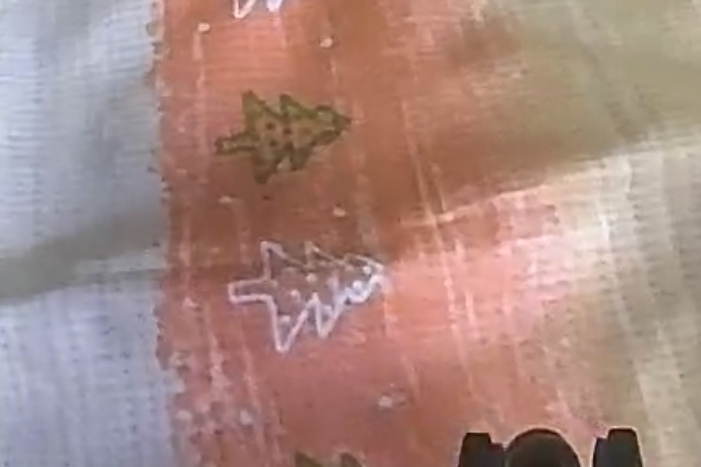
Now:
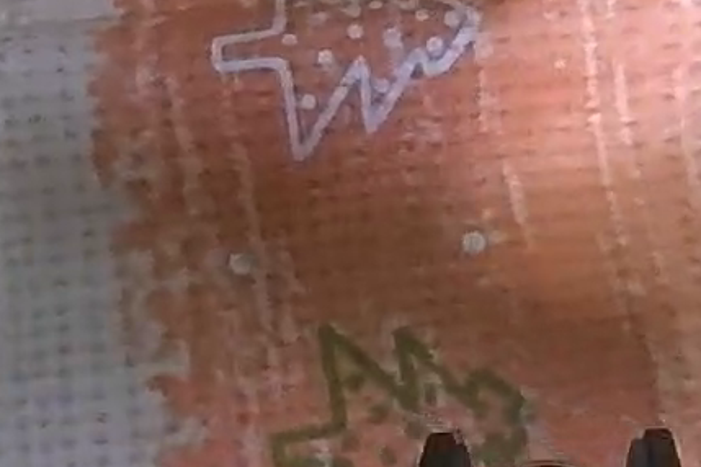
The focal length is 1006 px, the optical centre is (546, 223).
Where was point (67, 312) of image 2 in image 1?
[141, 444]
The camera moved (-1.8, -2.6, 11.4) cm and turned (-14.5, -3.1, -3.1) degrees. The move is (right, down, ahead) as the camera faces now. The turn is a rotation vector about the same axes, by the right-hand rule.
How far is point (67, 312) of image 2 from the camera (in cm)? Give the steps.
In image 1: (141, 444)
Lens distortion: too large to triangulate
Depth ≈ 15.3 cm
